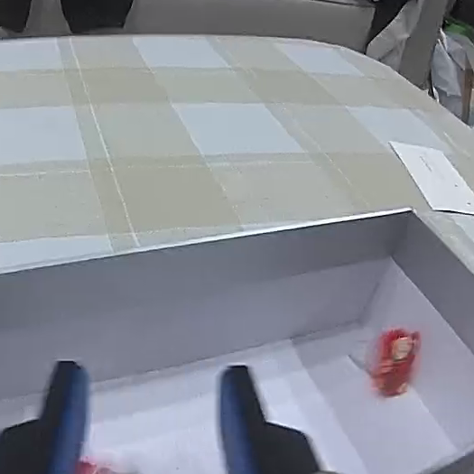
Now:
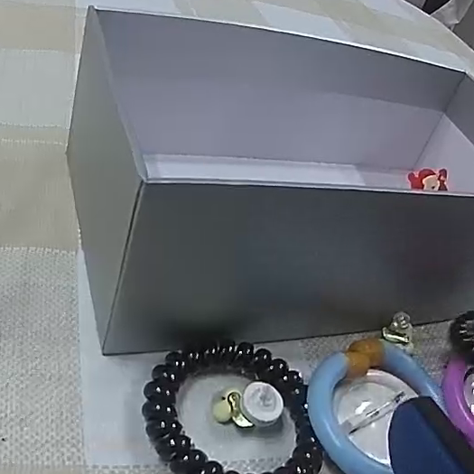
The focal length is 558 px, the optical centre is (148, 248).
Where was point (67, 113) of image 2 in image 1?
out of view
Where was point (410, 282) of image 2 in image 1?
out of view
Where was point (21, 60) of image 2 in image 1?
out of view
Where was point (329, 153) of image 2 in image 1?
[255, 337]
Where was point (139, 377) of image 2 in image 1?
out of view
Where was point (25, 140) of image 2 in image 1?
out of view
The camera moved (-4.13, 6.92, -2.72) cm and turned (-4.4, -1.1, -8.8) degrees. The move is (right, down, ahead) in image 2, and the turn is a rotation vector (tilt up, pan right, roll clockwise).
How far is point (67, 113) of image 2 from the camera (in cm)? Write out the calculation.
Match in image 1: out of view, so can't triangulate
Estimated depth ≈ 24.2 cm
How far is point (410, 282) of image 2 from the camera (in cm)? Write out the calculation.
Match in image 1: out of view, so can't triangulate
Estimated depth ≈ 16.6 cm
